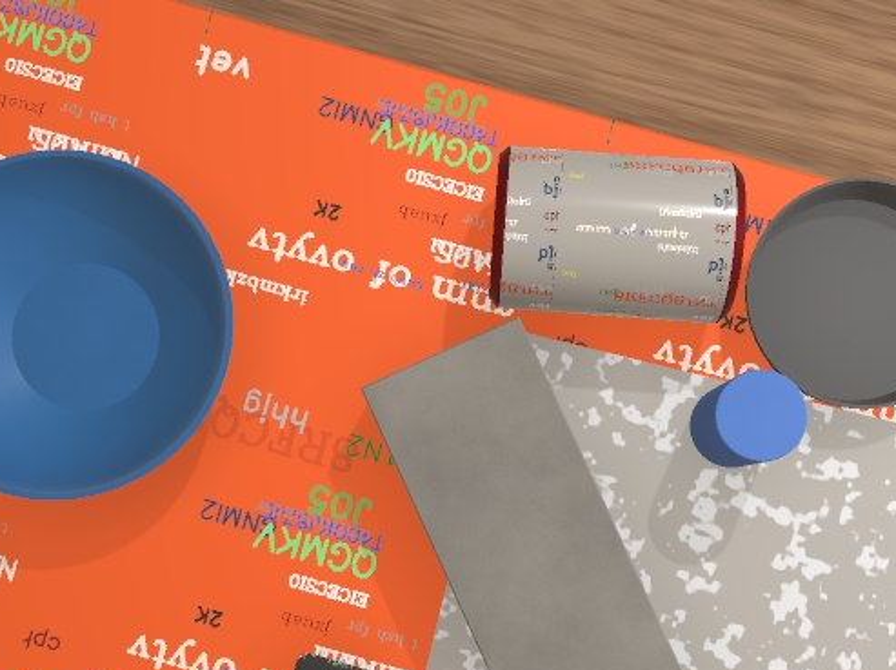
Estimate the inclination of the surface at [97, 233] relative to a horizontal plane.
34°
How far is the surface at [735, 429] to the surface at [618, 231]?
10.0 centimeters
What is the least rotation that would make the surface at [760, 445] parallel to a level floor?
0°
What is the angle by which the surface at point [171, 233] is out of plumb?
43°
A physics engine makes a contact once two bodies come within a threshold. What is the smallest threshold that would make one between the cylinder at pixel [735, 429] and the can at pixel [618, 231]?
2.7 centimeters
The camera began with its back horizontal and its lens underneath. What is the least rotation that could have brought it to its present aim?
8°
